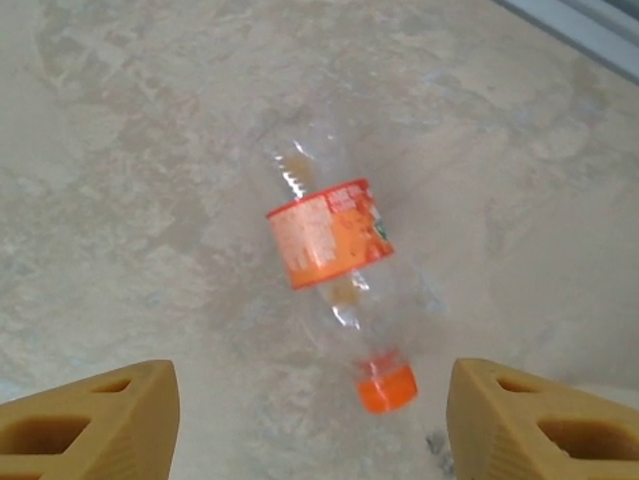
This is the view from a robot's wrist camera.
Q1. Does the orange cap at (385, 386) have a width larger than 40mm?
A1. No

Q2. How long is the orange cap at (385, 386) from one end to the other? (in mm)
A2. About 29mm

